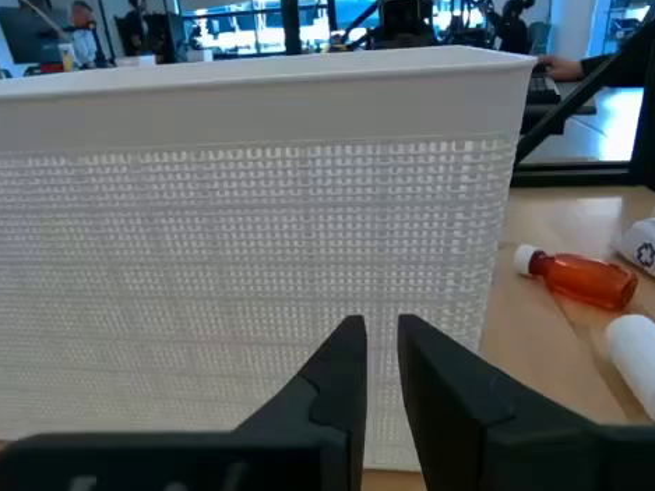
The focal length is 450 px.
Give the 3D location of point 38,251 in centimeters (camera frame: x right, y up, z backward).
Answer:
(-12.6, -0.3, -19.8)

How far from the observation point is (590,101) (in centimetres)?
68.2

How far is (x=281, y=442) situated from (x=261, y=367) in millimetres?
197

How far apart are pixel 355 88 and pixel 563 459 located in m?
0.138

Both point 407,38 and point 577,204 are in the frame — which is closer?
point 407,38

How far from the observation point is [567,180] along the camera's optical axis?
69.8 cm

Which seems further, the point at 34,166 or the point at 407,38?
the point at 407,38

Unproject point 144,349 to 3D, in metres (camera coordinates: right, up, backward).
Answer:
(-0.090, -0.051, -0.223)

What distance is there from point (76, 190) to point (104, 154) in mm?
22

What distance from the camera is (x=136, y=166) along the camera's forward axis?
0.575 ft

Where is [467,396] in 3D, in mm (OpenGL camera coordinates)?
(20, -22, -65)

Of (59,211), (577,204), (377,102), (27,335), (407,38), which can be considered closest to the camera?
(377,102)

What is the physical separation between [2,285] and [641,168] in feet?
2.561

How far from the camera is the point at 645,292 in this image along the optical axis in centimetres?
41.0

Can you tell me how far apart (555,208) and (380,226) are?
526 millimetres

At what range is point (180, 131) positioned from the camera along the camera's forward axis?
0.167 metres

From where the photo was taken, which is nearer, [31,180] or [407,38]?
[31,180]

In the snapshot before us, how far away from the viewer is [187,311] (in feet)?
0.687

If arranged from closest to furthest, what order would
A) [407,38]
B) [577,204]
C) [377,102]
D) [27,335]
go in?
[377,102]
[27,335]
[407,38]
[577,204]

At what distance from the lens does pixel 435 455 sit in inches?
3.04

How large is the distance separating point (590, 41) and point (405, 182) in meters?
4.740

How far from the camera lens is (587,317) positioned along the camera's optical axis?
38.6cm

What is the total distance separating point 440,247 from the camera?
186mm
